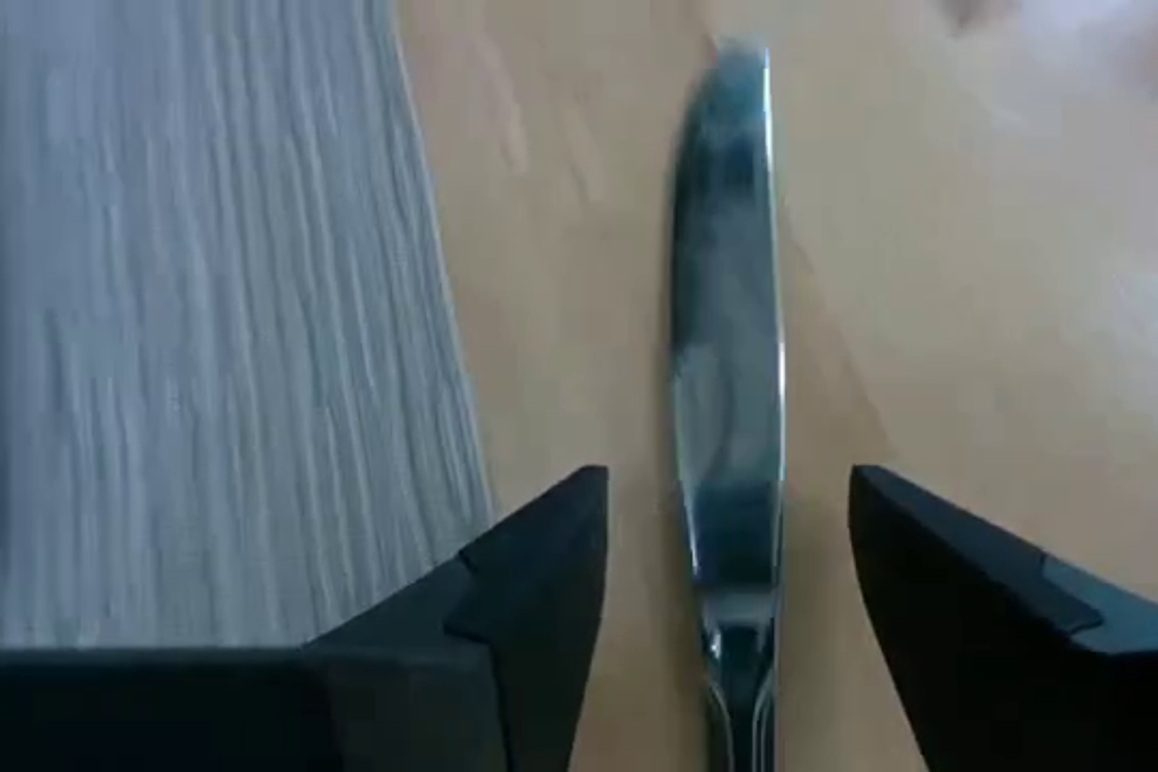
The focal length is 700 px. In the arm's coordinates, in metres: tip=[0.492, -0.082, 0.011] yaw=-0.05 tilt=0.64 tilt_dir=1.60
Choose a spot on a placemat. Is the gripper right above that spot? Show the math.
Placemat: at (202, 301)
Where the gripper would land: (748, 513)
Error right in the image ≈ -0.107 m
Error up in the image ≈ 0.042 m
Image right, in the arm's axes = (cos(yaw), sin(yaw)) = (cos(-0.05), sin(-0.05)) = (0.999, -0.050)
Image up, in the arm's axes = (-sin(yaw), cos(yaw)) = (0.050, 0.999)
Move = error right × image right + error up × image up = -0.107 × (0.999, -0.050) + 0.042 × (0.050, 0.999) = (-0.105, 0.047) m
Goal = tip + move = (0.492, -0.082) + (-0.105, 0.047) = (0.387, -0.035) m
Distance to move = √((-0.105)² + 0.047²) = 0.115 m
Lined up (within 0.02 m)? 0.115 ≥ 0.02, so no
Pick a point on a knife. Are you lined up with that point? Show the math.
Knife: at (723, 367)
Where the gripper would land: (748, 513)
Error right in the image ≈ -0.003 m
Error up in the image ≈ 0.026 m
Image right, in the arm's axes = (cos(yaw), sin(yaw)) = (cos(-0.05), sin(-0.05)) = (0.999, -0.050)
Image up, in the arm's axes = (-sin(yaw), cos(yaw)) = (0.050, 0.999)
Move = error right × image right + error up × image up = -0.003 × (0.999, -0.050) + 0.026 × (0.050, 0.999) = (-0.002, 0.026) m
Goal = tip + move = (0.492, -0.082) + (-0.002, 0.026) = (0.490, -0.056) m
Distance to move = √((-0.002)² + 0.026²) = 0.026 m
Lined up (within 0.02 m)? 0.026 ≥ 0.02, so no
